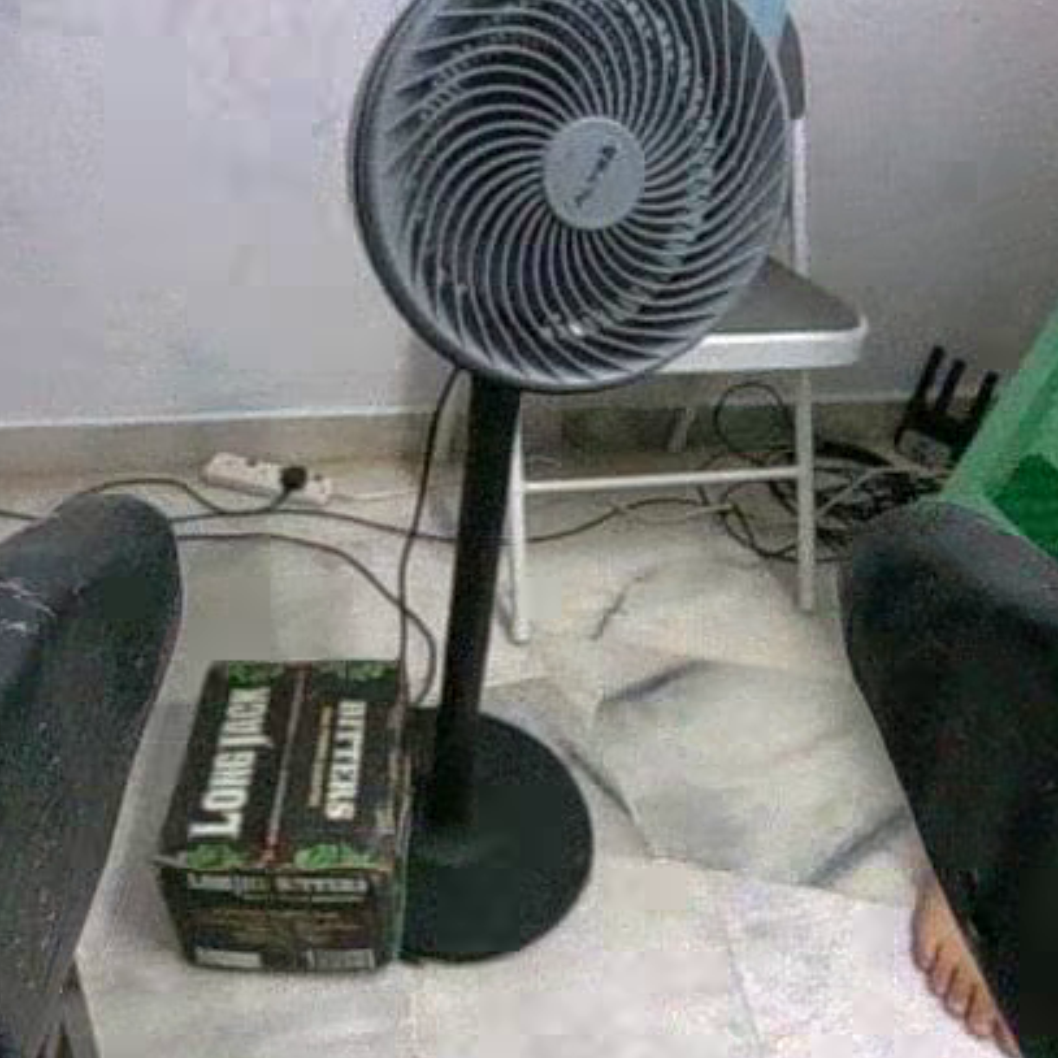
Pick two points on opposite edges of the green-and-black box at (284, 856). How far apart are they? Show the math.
Physical size ≈ 26.0 cm
Opposite edges: (284, 661), (284, 970)
Apparent size = 970 - 661 = 309 px
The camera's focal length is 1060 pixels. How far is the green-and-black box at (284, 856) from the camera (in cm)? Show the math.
Distance from the camera = focal length · physical size / apparent size = 1060 · 26.0 / 309 = 89.2 cm
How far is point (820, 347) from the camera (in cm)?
114.2
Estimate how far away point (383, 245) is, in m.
0.578
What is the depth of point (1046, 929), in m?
0.071
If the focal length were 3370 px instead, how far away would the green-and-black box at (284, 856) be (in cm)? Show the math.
Distance from the camera = focal length · physical size / apparent size = 3370 · 26.0 / 309 = 283.6 cm
